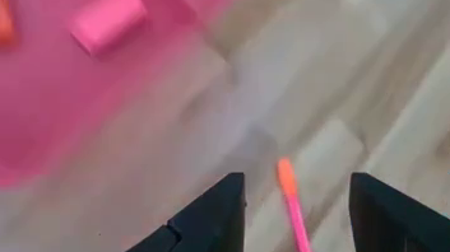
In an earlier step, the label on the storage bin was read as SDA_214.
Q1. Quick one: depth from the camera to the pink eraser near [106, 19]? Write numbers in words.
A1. two hundred eighty millimetres

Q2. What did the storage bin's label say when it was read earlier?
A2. SDA_214

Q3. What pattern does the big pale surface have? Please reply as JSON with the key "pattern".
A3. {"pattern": "wood grain"}

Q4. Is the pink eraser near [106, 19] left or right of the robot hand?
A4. left

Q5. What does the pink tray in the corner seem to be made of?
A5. It seems to be made of see-through plastic.

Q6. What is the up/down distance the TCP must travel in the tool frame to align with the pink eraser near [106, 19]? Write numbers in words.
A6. up twenty-six millimetres

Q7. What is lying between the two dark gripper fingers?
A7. A slim stick-like object, pink with an orange end, lies between the fingers.

